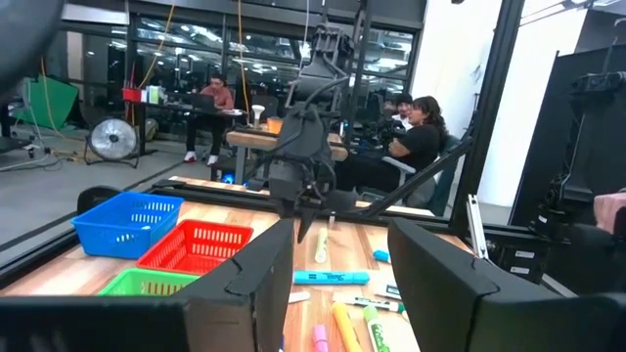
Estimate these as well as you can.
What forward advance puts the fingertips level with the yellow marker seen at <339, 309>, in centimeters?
Looks like 23.5 cm.

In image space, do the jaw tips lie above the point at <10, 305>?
Yes.

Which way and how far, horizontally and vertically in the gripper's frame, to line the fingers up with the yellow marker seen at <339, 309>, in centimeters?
Go 2.2 cm to the right and 24.6 cm down.

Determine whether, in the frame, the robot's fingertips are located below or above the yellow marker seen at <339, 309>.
In the frame, the robot's fingertips are above the yellow marker seen at <339, 309>.

